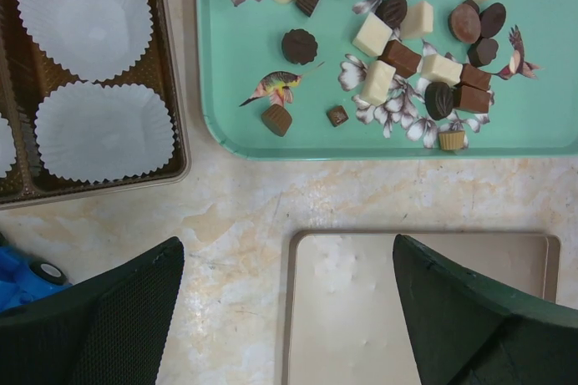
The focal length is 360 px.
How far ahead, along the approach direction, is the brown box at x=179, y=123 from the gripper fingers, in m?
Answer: Roughly 0.111 meters.
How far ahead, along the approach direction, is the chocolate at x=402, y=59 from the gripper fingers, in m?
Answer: Roughly 0.223 meters.
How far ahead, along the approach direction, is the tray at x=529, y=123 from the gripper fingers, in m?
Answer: Roughly 0.237 meters.
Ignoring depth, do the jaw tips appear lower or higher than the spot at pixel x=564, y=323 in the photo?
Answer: The jaw tips are higher in the photo.
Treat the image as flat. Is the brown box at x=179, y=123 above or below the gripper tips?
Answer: The brown box at x=179, y=123 appears above the gripper tips in the image.
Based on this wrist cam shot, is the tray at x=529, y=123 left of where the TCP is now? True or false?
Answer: false
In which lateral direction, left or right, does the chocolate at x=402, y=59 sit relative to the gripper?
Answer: The chocolate at x=402, y=59? right.
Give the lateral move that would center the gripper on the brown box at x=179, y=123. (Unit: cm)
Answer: 7.3 centimeters to the left, more or less.
